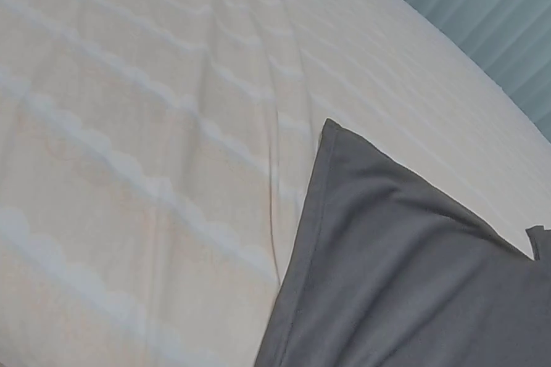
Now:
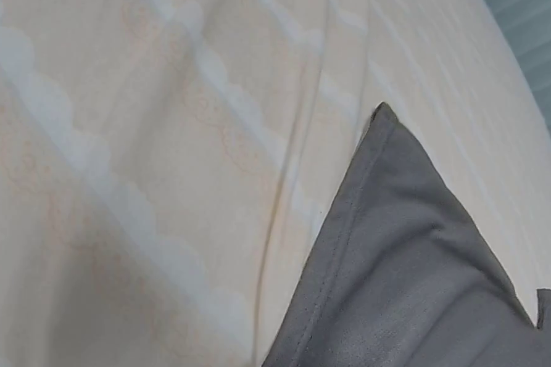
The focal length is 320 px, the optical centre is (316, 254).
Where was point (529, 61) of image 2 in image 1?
[472, 43]
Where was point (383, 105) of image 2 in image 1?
[328, 120]
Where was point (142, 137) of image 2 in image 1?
[184, 173]
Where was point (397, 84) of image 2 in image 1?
[337, 103]
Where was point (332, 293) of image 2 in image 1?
[321, 238]
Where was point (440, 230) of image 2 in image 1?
[398, 192]
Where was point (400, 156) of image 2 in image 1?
[348, 149]
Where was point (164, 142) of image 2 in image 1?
[197, 174]
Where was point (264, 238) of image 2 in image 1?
[269, 215]
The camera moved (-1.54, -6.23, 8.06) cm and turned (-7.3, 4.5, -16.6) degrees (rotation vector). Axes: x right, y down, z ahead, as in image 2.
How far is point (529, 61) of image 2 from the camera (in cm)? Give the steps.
In image 1: (472, 43)
Lens distortion: too large to triangulate
Estimated depth ~ 114.8 cm
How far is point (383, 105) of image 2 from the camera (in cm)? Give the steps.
In image 1: (328, 120)
Lens distortion: too large to triangulate
Estimated depth ~ 21.0 cm
